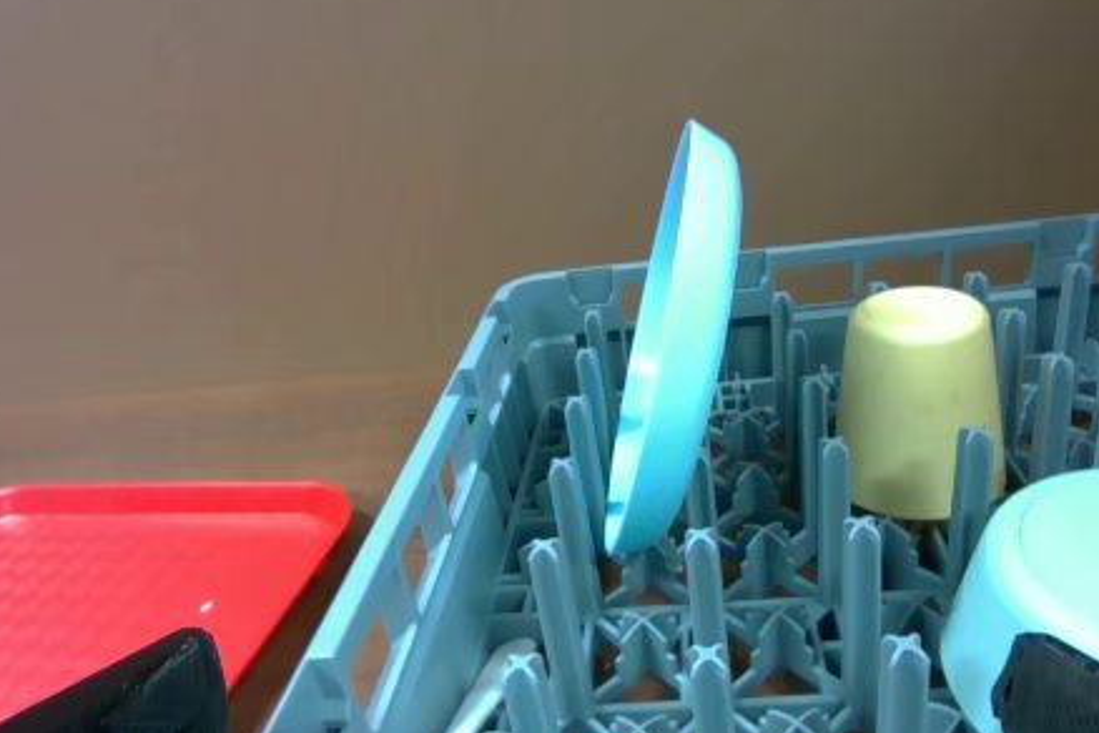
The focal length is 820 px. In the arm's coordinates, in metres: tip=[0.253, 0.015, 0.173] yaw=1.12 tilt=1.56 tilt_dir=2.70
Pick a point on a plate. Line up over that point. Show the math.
Plate: at (673, 350)
Where the gripper would land: below the image
Gap right in the image ≈ 0.014 m
Gap up in the image ≈ 0.162 m
Image right, in the arm's axes = (cos(yaw), sin(yaw)) = (cos(1.12), sin(1.12)) = (0.436, 0.900)
Image up, in the arm's axes = (-sin(yaw), cos(yaw)) = (-0.900, 0.436)
Move = gap right × image right + gap up × image up = 0.014 × (0.436, 0.900) + 0.162 × (-0.900, 0.436) = (-0.140, 0.083) m
Goal = tip + move = (0.253, 0.015) + (-0.140, 0.083) = (0.113, 0.098) m
Length of the move = √((-0.140)² + 0.083²) = 0.163 m
Lined up to begin with (within 0.02 m)? 0.163 ≥ 0.02, so no
